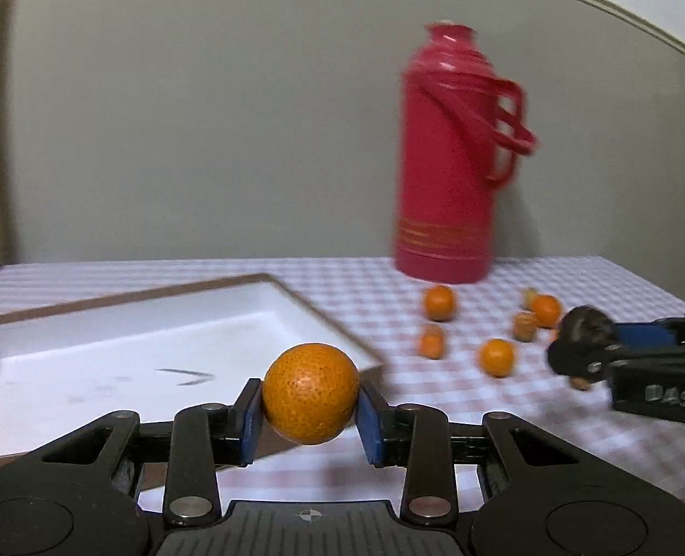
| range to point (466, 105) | 44.2 cm |
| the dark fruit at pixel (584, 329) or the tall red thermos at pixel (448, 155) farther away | The tall red thermos |
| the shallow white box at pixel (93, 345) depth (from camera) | 33.4 cm |
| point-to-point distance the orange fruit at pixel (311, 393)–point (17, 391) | 29.3 cm |
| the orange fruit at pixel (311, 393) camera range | 13.1 cm |
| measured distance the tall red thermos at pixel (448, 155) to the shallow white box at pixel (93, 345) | 46.6 cm |
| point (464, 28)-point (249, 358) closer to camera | Point (249, 358) |
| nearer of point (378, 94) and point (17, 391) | Point (17, 391) |
